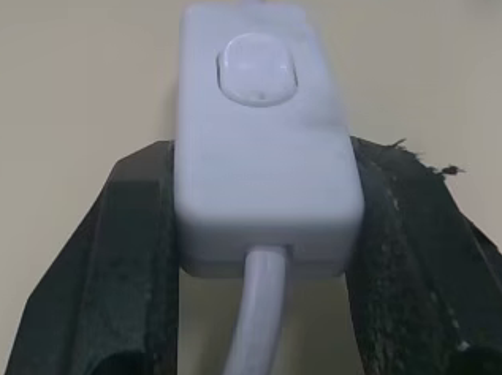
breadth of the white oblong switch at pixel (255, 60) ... 0.01 metres
